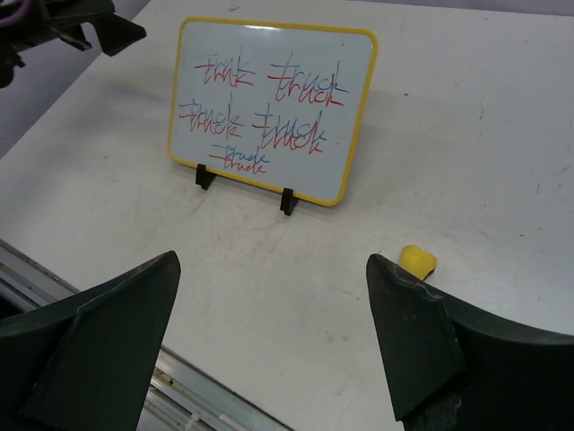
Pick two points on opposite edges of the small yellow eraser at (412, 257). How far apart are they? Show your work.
True span ≈ 3.9 cm
Endpoints: (402, 251), (432, 270)
Span in pixels = √((432 − 402)² + (270 − 251)²) = 36 px
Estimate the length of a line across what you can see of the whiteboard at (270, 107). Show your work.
True span ≈ 20.9 cm
Endpoints: (261, 186), (280, 23)
Span in pixels = √((280 − 261)² + (186 − 23)²) = 164 px
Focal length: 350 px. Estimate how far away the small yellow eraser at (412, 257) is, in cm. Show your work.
Depth = focal length × true span ÷ span in pixels = 350 × 3.9 ÷ 36 = 37.9 cm
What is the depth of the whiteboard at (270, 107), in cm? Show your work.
Depth = focal length × true span ÷ span in pixels = 350 × 20.9 ÷ 164 = 44.6 cm
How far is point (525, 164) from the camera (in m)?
0.440
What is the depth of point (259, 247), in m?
0.475
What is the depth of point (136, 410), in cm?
11.0
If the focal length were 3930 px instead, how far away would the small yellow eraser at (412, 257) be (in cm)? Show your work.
Depth = focal length × true span ÷ span in pixels = 3930 × 3.9 ÷ 36 = 425.8 cm
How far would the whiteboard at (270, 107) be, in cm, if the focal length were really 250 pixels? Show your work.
Depth = focal length × true span ÷ span in pixels = 250 × 20.9 ÷ 164 = 31.9 cm
